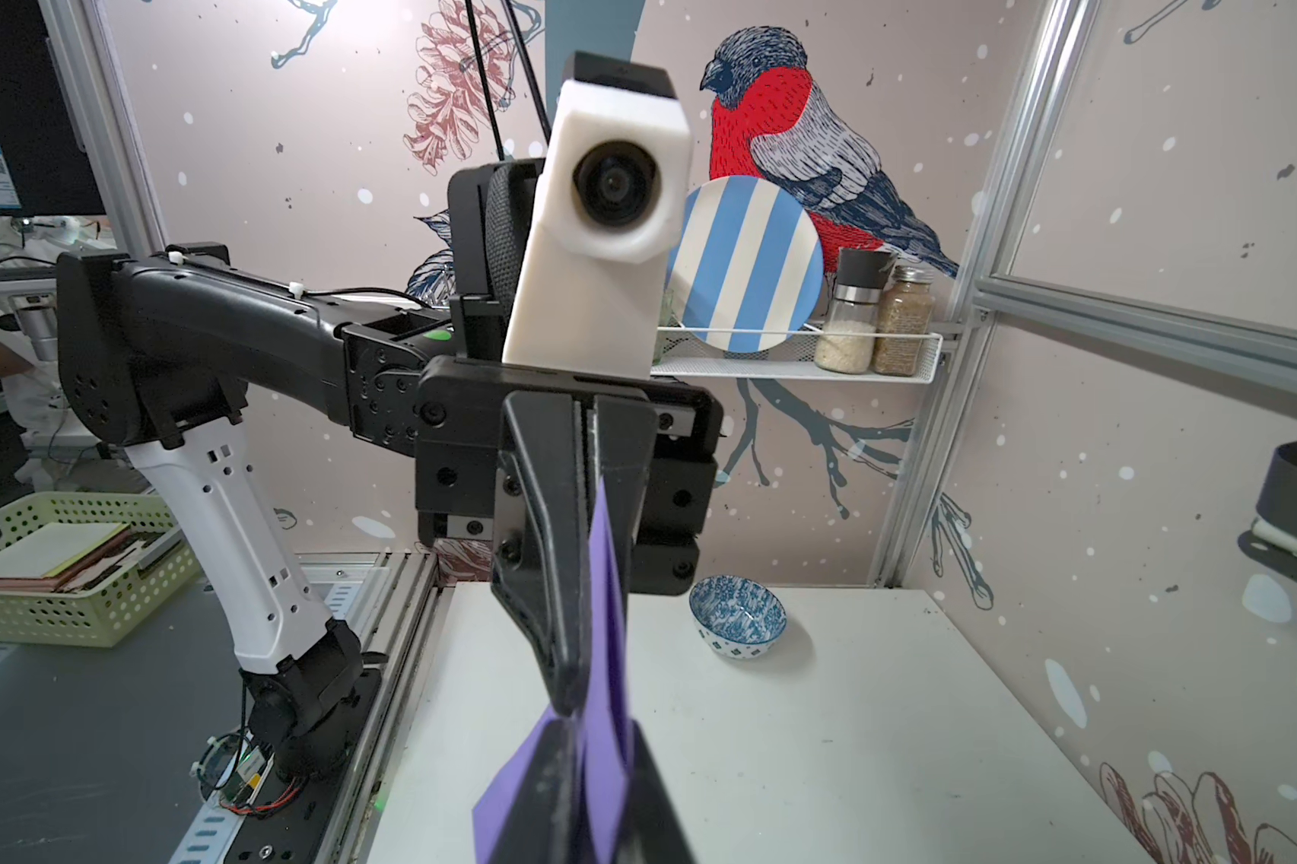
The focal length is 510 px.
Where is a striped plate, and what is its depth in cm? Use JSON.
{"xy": [744, 280], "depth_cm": 62.3}
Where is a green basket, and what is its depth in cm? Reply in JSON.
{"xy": [69, 622], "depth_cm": 61.2}
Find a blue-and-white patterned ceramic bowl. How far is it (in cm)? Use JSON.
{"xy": [739, 613], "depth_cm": 69.2}
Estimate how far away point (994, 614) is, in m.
0.660
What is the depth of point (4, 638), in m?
0.624
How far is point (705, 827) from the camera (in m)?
0.472
